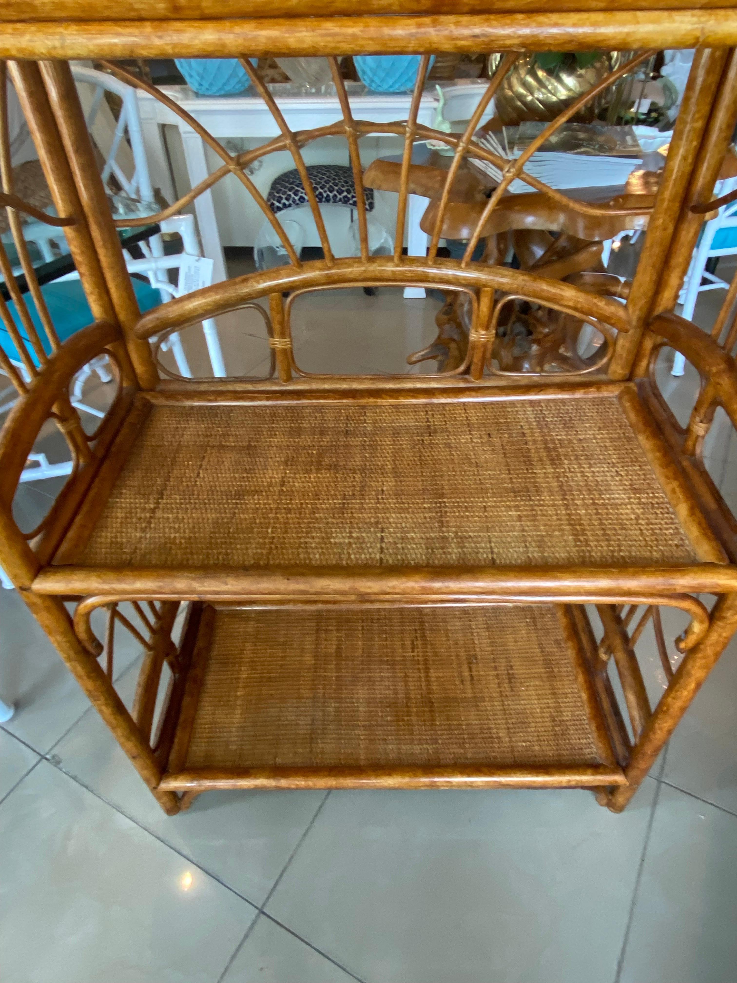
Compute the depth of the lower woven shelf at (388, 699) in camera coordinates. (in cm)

142 centimetres.

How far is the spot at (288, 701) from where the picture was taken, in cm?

142 centimetres.

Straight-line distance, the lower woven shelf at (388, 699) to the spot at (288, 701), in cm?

18 centimetres.

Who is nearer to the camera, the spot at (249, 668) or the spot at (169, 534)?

The spot at (169, 534).

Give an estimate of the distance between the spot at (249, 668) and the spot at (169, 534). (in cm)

42 centimetres.

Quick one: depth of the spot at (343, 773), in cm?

129 centimetres.

